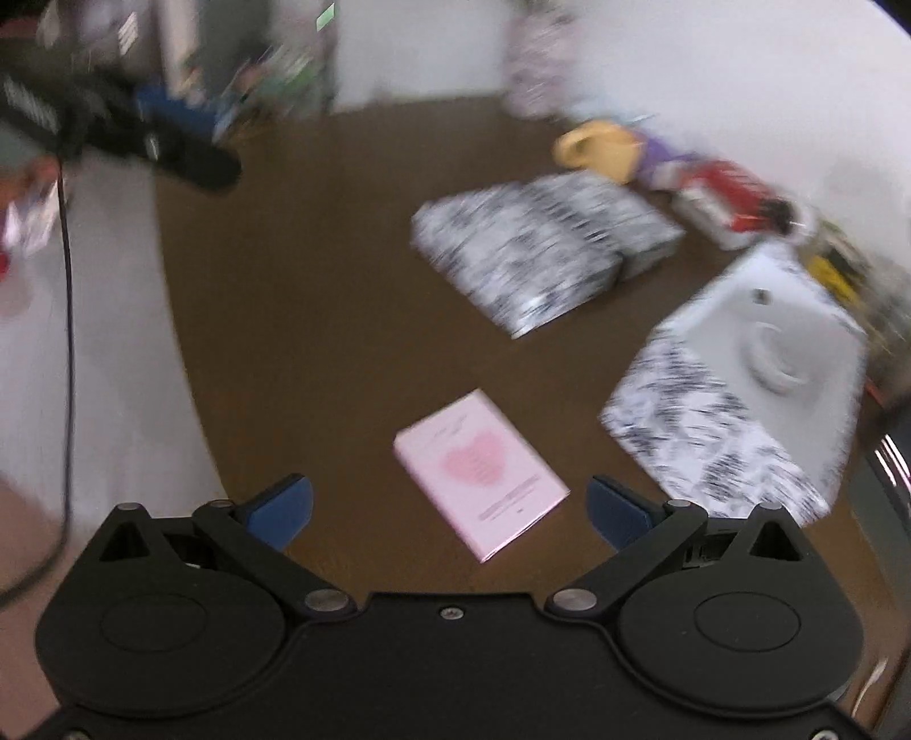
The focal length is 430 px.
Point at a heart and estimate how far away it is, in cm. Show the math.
Location: (479, 463)
Edges: (467, 445), (491, 486)
Apparent size = sqrt((491 - 467)^2 + (486 - 445)^2) = 48 px
Actual size ≈ 2.9 cm
Distance = focal length * actual size / apparent size = 430 * 2.9 / 48 = 26.0 cm
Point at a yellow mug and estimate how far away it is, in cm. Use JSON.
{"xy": [605, 147], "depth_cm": 52.5}
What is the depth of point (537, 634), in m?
0.049
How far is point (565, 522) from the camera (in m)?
0.250
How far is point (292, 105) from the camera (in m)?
1.697
